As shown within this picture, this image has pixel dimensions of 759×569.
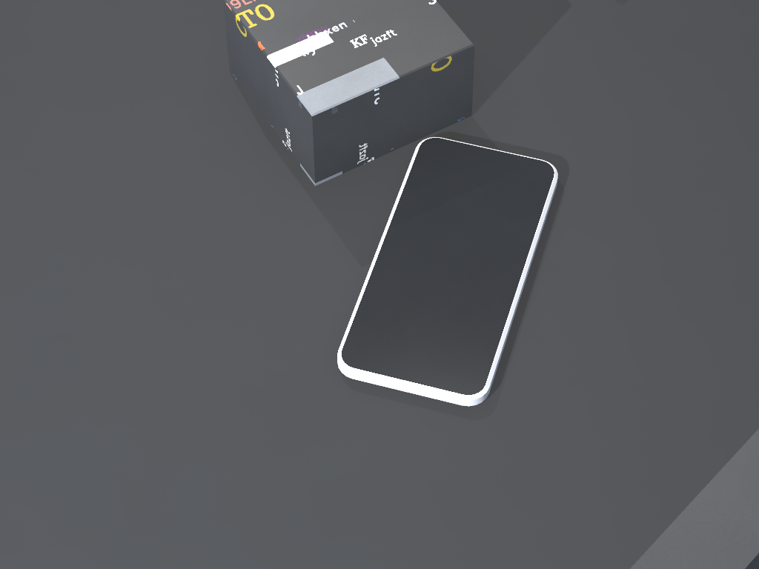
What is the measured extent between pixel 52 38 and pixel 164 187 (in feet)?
0.42

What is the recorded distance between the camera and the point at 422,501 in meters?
1.01

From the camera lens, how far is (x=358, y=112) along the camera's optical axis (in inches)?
43.25

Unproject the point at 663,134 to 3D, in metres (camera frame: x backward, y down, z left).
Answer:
(-1.145, -0.080, -0.151)

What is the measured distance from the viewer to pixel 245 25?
1119mm

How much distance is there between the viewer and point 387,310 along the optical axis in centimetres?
106.5

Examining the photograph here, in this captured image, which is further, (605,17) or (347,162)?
(605,17)

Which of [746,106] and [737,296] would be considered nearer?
[737,296]

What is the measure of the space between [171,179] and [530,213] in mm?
189

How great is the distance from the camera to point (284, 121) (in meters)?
1.12

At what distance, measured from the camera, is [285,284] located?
3.563 ft

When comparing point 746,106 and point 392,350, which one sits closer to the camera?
point 392,350

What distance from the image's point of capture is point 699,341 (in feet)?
3.49

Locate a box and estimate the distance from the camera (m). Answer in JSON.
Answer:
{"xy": [350, 75], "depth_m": 1.097}

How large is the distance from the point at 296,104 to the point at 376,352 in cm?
13.8

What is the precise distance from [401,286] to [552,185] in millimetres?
102

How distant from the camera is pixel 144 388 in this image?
41.25 inches

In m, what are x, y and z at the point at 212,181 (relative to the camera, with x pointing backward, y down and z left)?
(-1.127, -0.054, 0.087)
